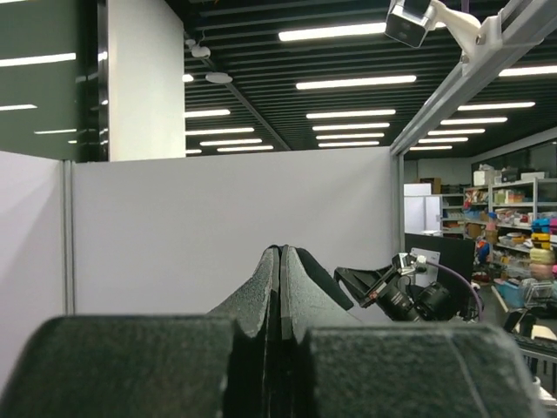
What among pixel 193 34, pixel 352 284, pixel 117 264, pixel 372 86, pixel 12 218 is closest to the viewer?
pixel 352 284

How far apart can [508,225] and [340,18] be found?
14.151ft

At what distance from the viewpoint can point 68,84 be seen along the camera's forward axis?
1623mm

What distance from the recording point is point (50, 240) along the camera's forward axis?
1.030 metres

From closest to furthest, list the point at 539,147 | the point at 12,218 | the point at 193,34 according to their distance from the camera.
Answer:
the point at 12,218, the point at 193,34, the point at 539,147

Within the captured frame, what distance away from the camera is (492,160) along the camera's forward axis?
17.178ft

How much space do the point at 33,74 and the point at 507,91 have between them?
4.257 m

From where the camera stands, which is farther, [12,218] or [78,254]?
[78,254]

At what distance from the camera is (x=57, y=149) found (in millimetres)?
1552

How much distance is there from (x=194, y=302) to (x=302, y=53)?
2511 millimetres

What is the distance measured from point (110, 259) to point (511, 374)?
1.207 meters

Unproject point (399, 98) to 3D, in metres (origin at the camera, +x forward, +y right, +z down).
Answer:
(3.817, 1.300, -1.255)

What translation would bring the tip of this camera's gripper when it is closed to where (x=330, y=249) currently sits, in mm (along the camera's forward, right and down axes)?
(815, 134, 92)

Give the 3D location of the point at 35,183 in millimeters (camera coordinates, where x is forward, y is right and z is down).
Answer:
(980, -722, -79)

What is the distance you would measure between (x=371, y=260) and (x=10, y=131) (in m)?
1.467

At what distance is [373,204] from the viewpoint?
0.943 m

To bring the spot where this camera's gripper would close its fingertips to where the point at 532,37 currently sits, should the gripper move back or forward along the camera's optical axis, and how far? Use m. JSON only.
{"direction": "forward", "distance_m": 0.186}

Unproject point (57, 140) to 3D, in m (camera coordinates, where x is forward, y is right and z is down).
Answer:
(1.548, -1.039, -0.320)

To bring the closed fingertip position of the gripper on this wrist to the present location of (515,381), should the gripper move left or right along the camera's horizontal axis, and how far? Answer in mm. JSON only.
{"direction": "right", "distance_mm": 22}

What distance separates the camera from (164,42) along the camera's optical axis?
2260mm

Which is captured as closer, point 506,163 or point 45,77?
point 45,77

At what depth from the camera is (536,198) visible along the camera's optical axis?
478.2cm

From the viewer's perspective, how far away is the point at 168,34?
2.302m

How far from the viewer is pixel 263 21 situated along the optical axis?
2419 mm

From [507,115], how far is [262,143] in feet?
10.654

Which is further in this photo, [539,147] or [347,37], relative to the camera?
[539,147]

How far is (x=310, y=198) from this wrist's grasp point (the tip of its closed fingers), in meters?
0.825
